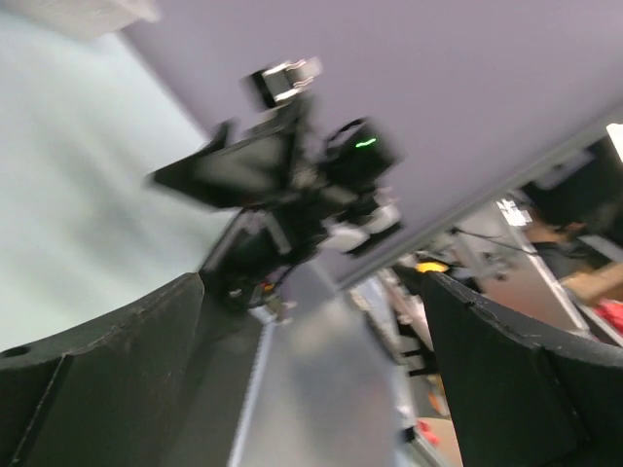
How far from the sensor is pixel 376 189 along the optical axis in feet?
1.526

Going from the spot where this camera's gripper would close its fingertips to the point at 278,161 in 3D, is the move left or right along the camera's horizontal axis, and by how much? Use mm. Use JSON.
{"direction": "left", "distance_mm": 30}

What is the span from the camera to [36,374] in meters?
0.062

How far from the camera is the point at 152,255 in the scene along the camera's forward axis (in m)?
0.422

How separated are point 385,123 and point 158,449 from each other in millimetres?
745

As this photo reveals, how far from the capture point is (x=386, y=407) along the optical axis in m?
0.736

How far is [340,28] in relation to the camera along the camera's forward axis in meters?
0.708

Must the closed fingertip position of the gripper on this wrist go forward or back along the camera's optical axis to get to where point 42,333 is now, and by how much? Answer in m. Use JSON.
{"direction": "forward", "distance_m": 0.122}

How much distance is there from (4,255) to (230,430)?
0.797ft

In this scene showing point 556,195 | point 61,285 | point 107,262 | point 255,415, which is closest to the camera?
point 61,285

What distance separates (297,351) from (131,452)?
0.489m

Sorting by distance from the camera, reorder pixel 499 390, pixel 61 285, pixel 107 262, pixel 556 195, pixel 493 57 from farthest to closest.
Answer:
1. pixel 556 195
2. pixel 493 57
3. pixel 107 262
4. pixel 61 285
5. pixel 499 390

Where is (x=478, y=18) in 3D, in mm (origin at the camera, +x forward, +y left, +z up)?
(691, -300, 399)

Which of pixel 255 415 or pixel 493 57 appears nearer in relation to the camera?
pixel 255 415

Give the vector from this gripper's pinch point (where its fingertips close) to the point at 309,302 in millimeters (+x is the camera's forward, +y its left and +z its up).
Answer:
(565, 9, -105)

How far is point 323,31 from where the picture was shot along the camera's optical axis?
71.2 cm

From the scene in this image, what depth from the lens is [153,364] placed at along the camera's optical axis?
106mm

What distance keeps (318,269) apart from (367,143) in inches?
20.12

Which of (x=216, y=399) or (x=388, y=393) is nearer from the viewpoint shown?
(x=216, y=399)

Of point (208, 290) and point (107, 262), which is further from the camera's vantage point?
point (208, 290)

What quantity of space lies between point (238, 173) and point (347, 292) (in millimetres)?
656

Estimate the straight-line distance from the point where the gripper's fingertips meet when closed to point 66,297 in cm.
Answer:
25.4

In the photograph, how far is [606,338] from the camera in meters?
3.569

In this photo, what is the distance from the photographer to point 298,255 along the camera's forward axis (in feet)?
1.626

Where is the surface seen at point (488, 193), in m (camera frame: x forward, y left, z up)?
(0.798, -0.365, 0.092)

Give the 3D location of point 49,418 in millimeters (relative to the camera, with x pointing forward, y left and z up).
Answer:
(65, 46, -32)

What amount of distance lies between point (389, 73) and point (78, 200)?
594 millimetres
